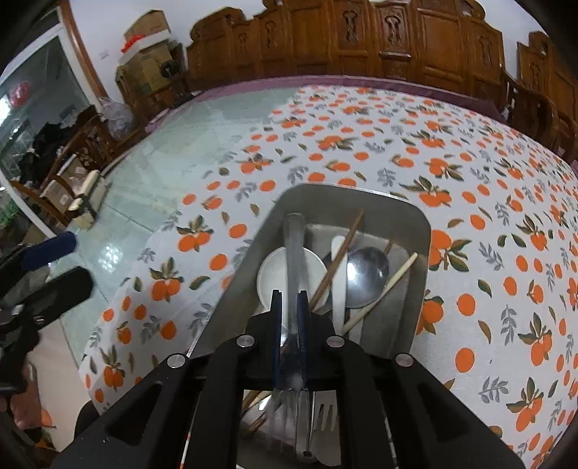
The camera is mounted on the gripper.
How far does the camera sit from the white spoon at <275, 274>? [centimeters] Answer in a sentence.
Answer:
The distance between the lens and the white spoon at <275, 274> is 16.9 cm.
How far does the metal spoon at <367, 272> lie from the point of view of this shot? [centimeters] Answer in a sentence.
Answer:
From the lens, the metal spoon at <367, 272> is about 15.5 cm away.
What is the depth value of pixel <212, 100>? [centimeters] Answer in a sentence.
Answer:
As far as I can tell, pixel <212, 100> is 64.7 cm from the camera.
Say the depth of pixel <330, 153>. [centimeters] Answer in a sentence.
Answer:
The range from the camera to pixel <330, 153> is 29.2 cm.
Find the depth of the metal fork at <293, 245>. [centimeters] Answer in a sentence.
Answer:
Seen from the camera, the metal fork at <293, 245> lies at a depth of 16.4 cm.
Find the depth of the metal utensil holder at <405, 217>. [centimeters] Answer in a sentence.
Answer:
Seen from the camera, the metal utensil holder at <405, 217> lies at a depth of 15.6 cm.
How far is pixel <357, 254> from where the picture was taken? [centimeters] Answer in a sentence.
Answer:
Looking through the camera, pixel <357, 254> is about 16.3 cm away.
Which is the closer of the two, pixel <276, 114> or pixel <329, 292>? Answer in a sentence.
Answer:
Looking at pixel <276, 114> and pixel <329, 292>, the camera sits closer to pixel <329, 292>.
